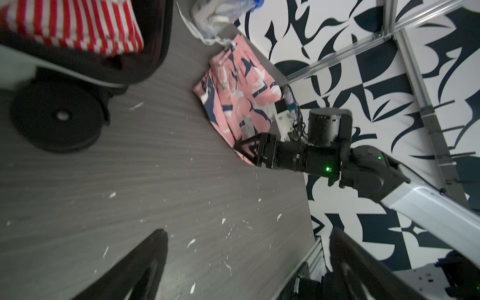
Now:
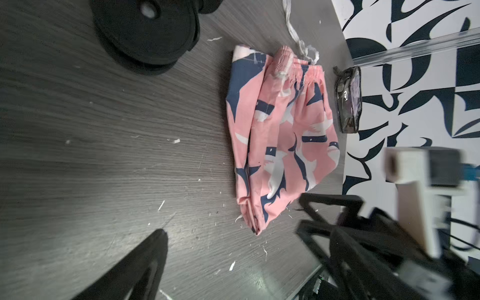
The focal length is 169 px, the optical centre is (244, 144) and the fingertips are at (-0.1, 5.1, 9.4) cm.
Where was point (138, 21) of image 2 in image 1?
[54, 125]
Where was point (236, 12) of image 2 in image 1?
[153, 80]
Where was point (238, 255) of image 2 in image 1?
[198, 277]
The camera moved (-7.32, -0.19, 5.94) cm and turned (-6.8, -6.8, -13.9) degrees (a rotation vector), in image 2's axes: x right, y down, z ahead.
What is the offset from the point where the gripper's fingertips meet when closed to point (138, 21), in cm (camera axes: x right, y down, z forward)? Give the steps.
Same point in image 1: (54, 125)
Lens distortion: small, but non-square pixels can throw off triangulation
Depth ≈ 10.1 cm
Right of the camera ≈ -6.4 cm
Down from the camera ≈ -6.9 cm
Offset = (right, down, depth) - fingertips = (-6.4, -6.9, 10.1) - (-0.1, 5.1, 9.4) = (-6.3, -12.0, 0.7) cm
Would the fingertips close on that exact spot? no
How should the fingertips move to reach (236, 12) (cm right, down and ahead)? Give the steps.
Same point in image 1: (153, 80)
Lens distortion: small
Corrected for the turn = (153, 80) rotated by (6.8, 6.8, 13.9) degrees = (193, 42)
Disparity in x = 193 - 236 = -43 px
Pixels from centre = 193 - 244 = -51 px
Depth = (focal length · move right - pixels from centre · move ahead) / disparity = (169 · (-7.32) - (-51) · 5.94) / (-43) = (-1237.08 - (-302.94)) / (-43) = -934.14 / (-43) = 21.7 cm
Right of the camera ≈ -1.1 cm
Down from the camera ≈ -15.9 cm
Offset = (right, down, depth) - fingertips = (-1.1, -15.9, 21.7) - (-0.1, 5.1, 9.4) = (-1.0, -21.0, 12.3) cm
Would the fingertips close on that exact spot? no
